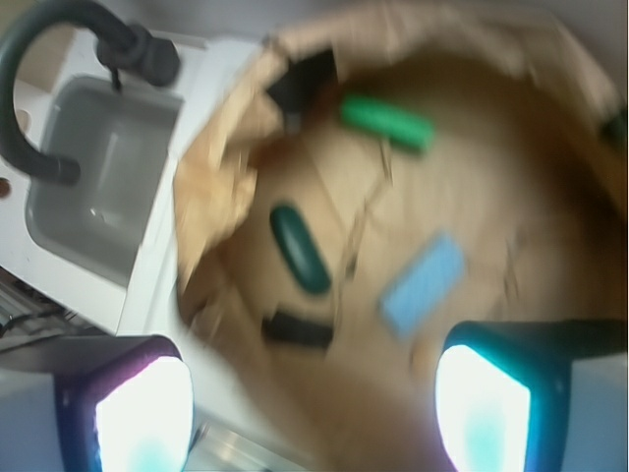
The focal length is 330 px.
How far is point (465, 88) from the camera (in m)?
0.210
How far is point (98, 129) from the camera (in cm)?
30.8
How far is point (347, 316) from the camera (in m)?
0.238
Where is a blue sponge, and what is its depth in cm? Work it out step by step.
Position in the image: (433, 274)
Opposite edges: (388, 322), (459, 248)
Size in pixels = sqrt((459 - 388)**2 + (322 - 248)**2) = 103 px
Physical size ~ 7.2 cm
Depth = focal length * physical size / size in pixels = 330 * 7.2 / 103 = 23.1 cm
